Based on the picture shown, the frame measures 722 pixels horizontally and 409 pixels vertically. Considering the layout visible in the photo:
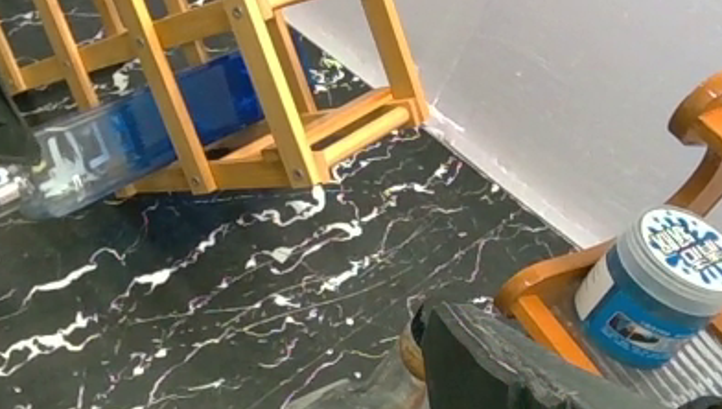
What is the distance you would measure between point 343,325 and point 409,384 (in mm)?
298

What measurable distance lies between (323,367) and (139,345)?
0.449ft

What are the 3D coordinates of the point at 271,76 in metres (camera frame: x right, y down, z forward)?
(-0.053, -0.074, 0.464)

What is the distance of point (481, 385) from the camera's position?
0.396ft

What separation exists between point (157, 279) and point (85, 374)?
0.102m

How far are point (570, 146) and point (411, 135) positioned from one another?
0.151 meters

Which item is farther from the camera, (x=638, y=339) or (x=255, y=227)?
(x=255, y=227)

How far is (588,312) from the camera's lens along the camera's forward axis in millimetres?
474

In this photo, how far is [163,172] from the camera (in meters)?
0.590

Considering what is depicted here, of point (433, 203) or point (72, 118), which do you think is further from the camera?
point (433, 203)

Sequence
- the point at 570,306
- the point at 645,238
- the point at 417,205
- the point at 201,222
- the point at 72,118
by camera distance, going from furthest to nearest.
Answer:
the point at 417,205 > the point at 201,222 > the point at 72,118 > the point at 570,306 > the point at 645,238

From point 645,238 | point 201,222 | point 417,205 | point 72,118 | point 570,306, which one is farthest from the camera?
point 417,205

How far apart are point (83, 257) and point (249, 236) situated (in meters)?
0.139

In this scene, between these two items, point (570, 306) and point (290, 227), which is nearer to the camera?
point (570, 306)

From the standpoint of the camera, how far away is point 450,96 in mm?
851

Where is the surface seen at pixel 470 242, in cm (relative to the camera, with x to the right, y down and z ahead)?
(9.6, 3.5, 74.5)

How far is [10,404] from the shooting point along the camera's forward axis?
1.602 ft

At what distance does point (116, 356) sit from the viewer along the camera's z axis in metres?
0.539

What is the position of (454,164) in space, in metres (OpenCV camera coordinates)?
(0.089, -0.039, 0.818)

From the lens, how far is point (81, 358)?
0.530 m

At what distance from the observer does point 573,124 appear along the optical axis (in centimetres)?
77.8

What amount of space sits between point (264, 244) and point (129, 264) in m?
0.115

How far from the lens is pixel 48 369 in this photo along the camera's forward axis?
51.5 centimetres
